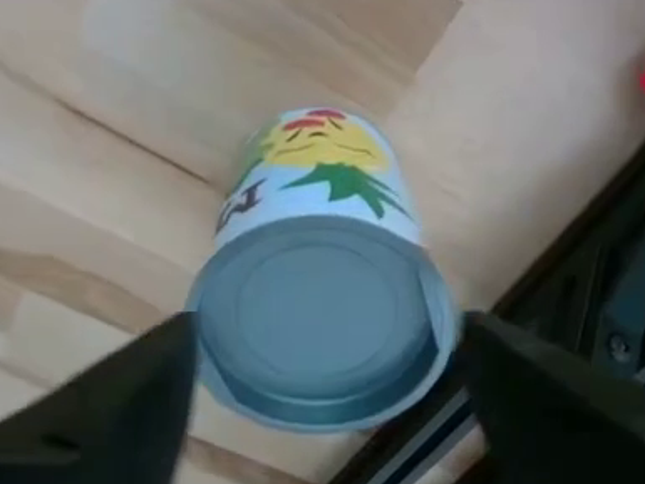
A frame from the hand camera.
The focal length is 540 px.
Q: Can you tell how far pixel [257, 466] is from the camera in centimeters?
A: 28.8cm
Q: Give me the range from the camera to pixel [583, 196]. I need it in centimeters.
A: 19.7cm
Q: From this vantage point, how far off is pixel [391, 57] in centimeters?
A: 17.7cm
Q: What's the distance to pixel [59, 280] from the camera position in centimeters?
A: 23.4cm
Q: Camera distance of pixel [459, 447] in centimeters?
A: 24.9cm
